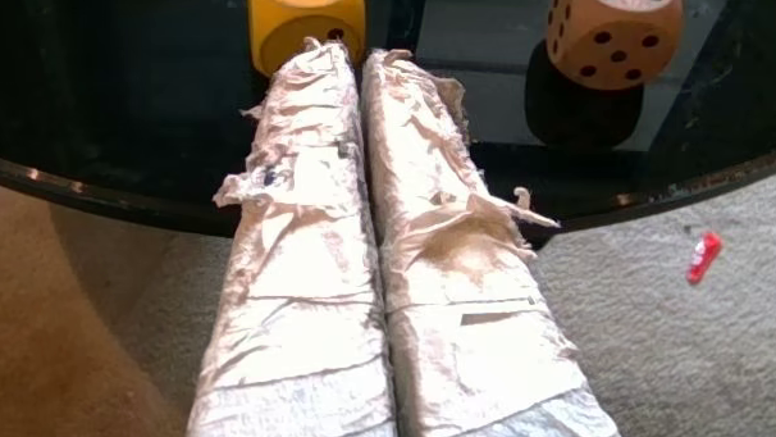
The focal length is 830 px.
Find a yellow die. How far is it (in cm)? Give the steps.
Pixel: (305, 1)
Endpoints: (247, 13), (366, 3)
Size in pixels = sqrt((366 - 247)^2 + (13 - 3)^2) = 119 px
Physical size: about 5.4 cm
Distance from the camera = focal length * physical size / size in pixels = 830 * 5.4 / 119 = 37.7 cm
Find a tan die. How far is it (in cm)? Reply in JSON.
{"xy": [612, 18], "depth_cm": 36.4}
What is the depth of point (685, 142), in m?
0.380
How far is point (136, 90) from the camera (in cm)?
39.6
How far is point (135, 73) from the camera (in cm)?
40.2
